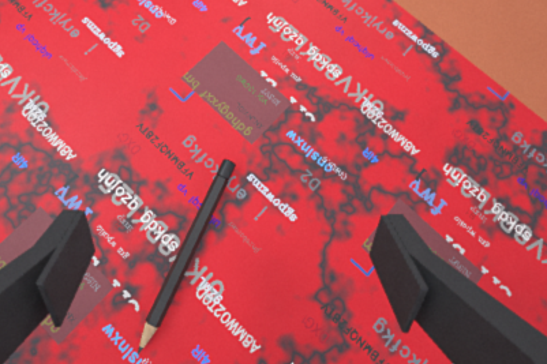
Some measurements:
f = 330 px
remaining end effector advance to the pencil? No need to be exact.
about 6 centimetres
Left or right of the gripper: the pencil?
left
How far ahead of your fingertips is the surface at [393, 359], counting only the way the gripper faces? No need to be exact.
about 3 centimetres
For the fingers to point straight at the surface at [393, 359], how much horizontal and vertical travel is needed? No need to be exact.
right: 11 centimetres; down: 14 centimetres
